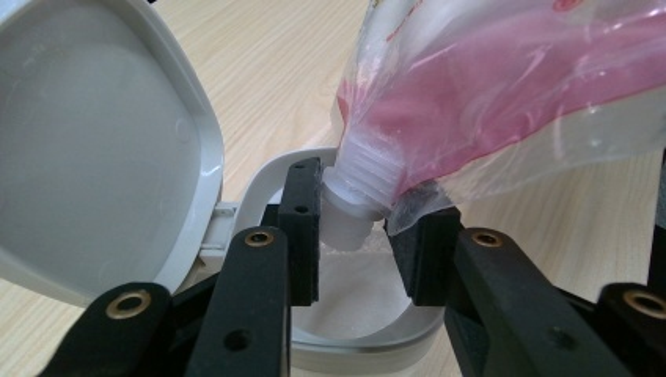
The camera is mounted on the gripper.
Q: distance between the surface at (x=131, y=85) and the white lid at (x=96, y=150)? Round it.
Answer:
2 centimetres.
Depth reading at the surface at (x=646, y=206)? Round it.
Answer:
22 centimetres.
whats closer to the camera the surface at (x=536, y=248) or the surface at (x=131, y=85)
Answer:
The surface at (x=131, y=85).
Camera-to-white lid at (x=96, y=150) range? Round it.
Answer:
9 centimetres.
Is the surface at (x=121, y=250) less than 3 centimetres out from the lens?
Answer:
No.
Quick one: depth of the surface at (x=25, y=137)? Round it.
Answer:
7 centimetres.
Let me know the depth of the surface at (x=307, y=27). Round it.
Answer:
39 centimetres.
